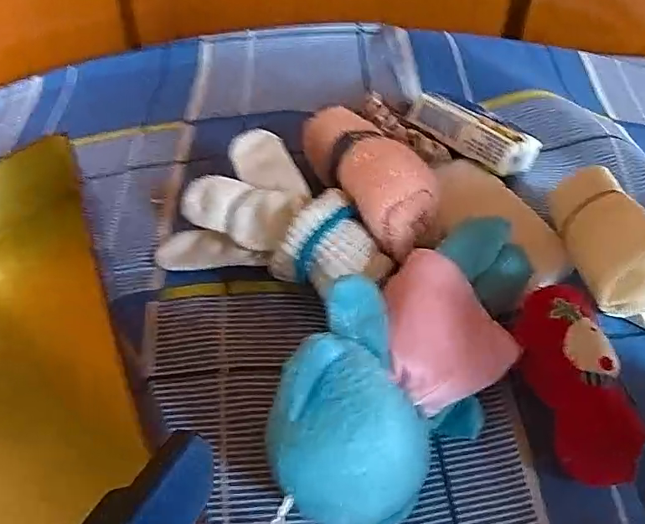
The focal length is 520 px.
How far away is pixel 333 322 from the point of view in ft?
0.622

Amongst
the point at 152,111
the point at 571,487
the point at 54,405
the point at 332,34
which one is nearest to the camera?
the point at 571,487

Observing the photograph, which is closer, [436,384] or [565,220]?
[436,384]

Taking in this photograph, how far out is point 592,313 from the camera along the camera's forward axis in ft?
0.659

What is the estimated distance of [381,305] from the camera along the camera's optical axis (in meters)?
0.196

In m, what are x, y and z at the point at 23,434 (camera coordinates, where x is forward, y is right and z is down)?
(0.217, -0.154, 0.082)

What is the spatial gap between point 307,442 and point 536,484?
0.105 metres

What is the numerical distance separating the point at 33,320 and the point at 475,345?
0.236 m

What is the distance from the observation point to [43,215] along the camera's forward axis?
1.011 ft

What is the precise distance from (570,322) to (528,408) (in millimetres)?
47

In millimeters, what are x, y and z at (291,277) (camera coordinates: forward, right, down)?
(246, -15, 8)

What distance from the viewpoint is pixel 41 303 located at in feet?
0.876

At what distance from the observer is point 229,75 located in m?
0.400

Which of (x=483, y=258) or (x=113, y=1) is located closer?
(x=483, y=258)

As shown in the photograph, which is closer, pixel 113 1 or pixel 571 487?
pixel 571 487

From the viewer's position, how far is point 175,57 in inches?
16.41

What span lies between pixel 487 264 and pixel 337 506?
4.82 inches

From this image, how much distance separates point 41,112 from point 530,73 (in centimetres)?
41.8

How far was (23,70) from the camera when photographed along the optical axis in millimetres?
459

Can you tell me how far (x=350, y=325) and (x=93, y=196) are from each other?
222mm

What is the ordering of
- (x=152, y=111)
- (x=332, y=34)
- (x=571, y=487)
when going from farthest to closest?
(x=332, y=34) → (x=152, y=111) → (x=571, y=487)

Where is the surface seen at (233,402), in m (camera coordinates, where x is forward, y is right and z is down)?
(0.224, -0.041, 0.062)

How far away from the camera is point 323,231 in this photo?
23.0cm
